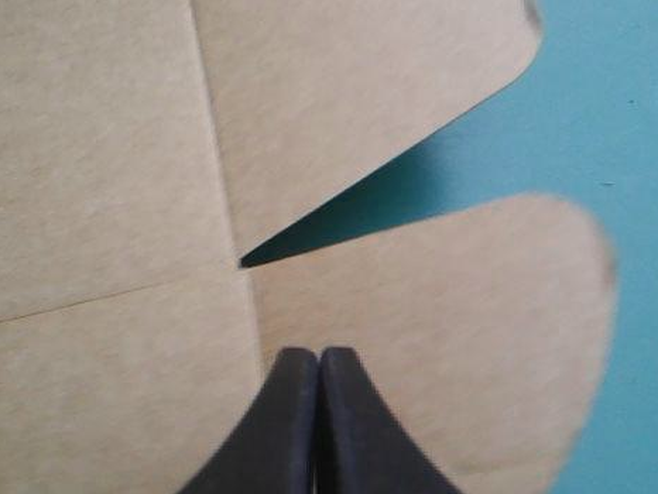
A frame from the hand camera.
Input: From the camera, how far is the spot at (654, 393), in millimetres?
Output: Roughly 222mm.
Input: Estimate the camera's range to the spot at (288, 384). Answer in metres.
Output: Maybe 0.103m.
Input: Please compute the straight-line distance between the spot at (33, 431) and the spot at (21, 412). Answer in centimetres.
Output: Around 0.6cm.
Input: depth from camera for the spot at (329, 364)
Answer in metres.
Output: The depth is 0.110m.
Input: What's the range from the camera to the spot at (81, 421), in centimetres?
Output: It's 20.0cm away.
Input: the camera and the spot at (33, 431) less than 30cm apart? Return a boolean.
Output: true
